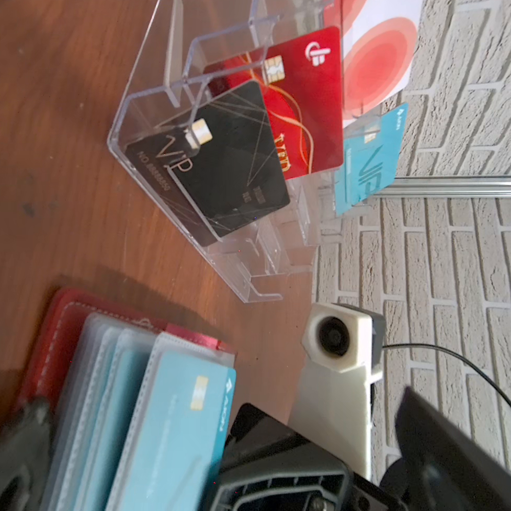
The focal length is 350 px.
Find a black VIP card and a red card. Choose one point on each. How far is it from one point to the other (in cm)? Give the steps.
Black VIP card: pixel (229, 174), depth ≈ 15.8 cm
Red card: pixel (298, 76), depth ≈ 14.7 cm
Offset across the image ≈ 4.7 cm
Depth offset = 15.8 - 14.7 = 1.1 cm
Distance = √(offset across the image² + depth offset²) = √(4.7² + 1.1²) = 4.8 cm
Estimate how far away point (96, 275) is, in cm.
12.2
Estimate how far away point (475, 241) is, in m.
0.752
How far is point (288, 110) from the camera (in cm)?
16.2
